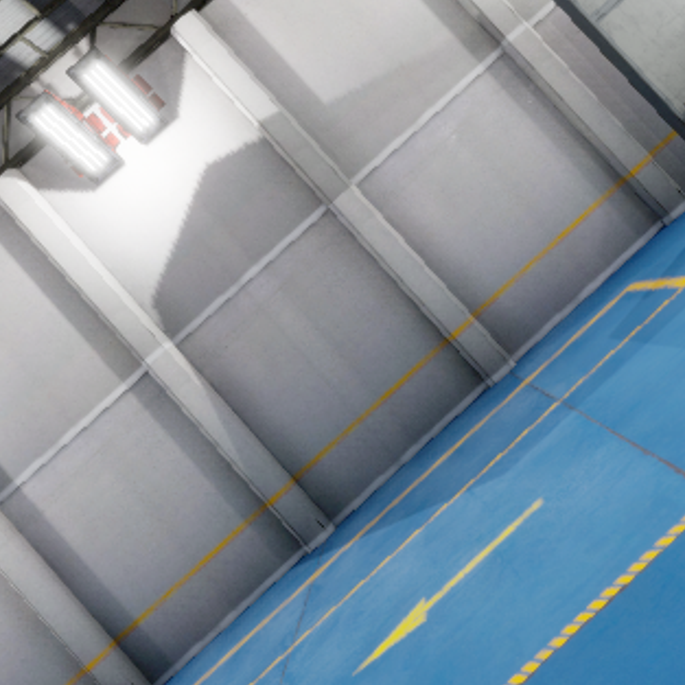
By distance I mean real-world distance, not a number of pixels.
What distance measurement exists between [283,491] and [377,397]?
2133 mm

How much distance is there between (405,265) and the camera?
1140 cm

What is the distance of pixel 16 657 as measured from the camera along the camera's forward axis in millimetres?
12504

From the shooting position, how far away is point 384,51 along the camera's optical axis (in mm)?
11467

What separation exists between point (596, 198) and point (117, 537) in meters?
9.75

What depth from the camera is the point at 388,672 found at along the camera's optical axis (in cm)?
550

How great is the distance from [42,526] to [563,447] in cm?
932

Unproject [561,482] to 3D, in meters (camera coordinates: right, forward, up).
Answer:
(1.83, 5.80, -1.14)

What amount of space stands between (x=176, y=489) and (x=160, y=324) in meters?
2.72

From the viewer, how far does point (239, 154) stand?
11.8 meters

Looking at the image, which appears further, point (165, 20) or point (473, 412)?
point (165, 20)

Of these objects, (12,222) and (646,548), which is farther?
(12,222)

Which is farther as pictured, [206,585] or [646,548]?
[206,585]

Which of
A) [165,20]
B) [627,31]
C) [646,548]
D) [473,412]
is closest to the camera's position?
[646,548]

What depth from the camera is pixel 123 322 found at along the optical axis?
11834 mm

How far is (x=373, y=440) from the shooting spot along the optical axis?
466 inches

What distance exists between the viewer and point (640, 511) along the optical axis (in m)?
4.40

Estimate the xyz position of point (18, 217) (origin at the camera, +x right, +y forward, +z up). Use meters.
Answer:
(-5.27, 11.89, 2.11)

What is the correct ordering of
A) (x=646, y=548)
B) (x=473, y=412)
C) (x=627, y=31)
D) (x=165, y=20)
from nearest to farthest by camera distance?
1. (x=646, y=548)
2. (x=627, y=31)
3. (x=473, y=412)
4. (x=165, y=20)

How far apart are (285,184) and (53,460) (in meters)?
5.96

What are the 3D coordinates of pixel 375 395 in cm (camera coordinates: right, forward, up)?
(59, 1178, -82)

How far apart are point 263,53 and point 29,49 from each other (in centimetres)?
378

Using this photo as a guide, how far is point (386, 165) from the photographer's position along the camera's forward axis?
11.6m
